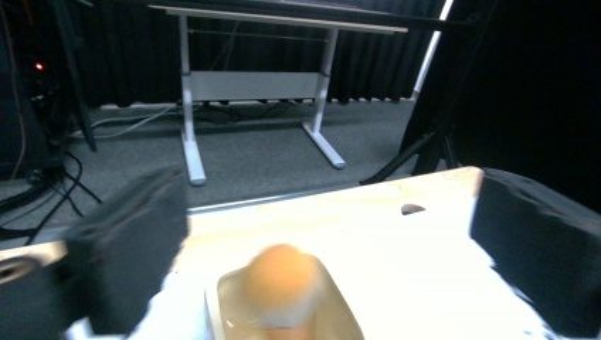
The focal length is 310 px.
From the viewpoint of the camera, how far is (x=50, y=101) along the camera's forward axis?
1275 mm

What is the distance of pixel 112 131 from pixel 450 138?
175.7 centimetres

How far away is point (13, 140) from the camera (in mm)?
1070

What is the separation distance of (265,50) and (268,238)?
5.576 feet

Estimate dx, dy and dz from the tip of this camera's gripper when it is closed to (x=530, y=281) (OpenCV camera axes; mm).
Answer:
(46, 19, -40)

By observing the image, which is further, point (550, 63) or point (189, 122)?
point (189, 122)

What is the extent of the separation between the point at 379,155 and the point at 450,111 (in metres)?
0.540

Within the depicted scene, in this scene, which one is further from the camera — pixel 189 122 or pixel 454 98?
pixel 189 122

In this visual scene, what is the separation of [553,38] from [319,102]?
3.450 feet

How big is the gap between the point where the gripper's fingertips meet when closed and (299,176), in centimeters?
144.7

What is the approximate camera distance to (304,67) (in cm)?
204.5

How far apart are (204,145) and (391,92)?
1.644 m

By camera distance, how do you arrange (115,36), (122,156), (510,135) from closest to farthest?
(510,135)
(122,156)
(115,36)

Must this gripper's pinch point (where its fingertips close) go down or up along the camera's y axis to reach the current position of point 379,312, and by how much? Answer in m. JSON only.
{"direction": "down", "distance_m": 0.134}

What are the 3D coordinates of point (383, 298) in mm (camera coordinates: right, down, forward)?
(86, 133, 320)

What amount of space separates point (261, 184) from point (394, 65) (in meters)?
1.599

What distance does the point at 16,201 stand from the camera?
1.148 metres

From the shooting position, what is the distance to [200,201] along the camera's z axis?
1.316 meters

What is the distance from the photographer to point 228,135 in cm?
180.1

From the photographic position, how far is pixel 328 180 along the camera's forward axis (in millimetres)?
1562

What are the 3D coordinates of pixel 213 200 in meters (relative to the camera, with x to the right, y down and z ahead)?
(-0.379, 0.131, 1.335)

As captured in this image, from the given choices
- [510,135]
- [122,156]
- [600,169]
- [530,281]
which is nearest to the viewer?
[530,281]

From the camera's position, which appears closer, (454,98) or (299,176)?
(454,98)

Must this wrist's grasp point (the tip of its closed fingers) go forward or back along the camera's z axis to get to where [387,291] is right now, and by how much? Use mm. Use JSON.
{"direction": "forward", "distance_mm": 215}

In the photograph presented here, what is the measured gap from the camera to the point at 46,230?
1.088 meters

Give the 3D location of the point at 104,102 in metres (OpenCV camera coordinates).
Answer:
(-1.167, -0.402, 1.814)

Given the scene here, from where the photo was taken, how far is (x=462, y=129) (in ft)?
4.679
